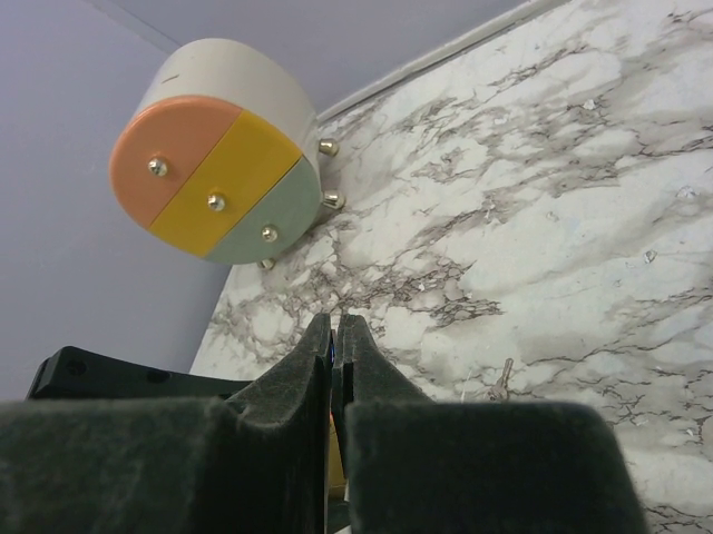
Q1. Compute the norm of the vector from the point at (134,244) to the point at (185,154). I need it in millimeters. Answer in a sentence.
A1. It's about 296 millimetres.

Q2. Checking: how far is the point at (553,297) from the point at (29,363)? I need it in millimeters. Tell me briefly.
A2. Straight line: 685 millimetres.

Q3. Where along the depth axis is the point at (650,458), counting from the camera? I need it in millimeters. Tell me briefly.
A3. 227 millimetres, roughly.

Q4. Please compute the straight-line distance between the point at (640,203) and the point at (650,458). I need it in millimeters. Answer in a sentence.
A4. My estimate is 160 millimetres.

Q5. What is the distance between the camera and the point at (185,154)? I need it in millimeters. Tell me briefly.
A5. 479 millimetres.

